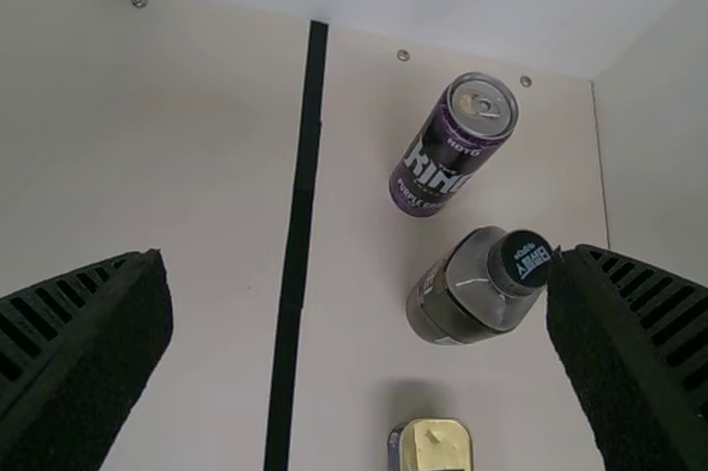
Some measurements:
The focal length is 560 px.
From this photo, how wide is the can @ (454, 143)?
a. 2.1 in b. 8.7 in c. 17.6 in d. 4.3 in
a
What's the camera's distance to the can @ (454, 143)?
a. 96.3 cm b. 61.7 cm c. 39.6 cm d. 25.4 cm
c
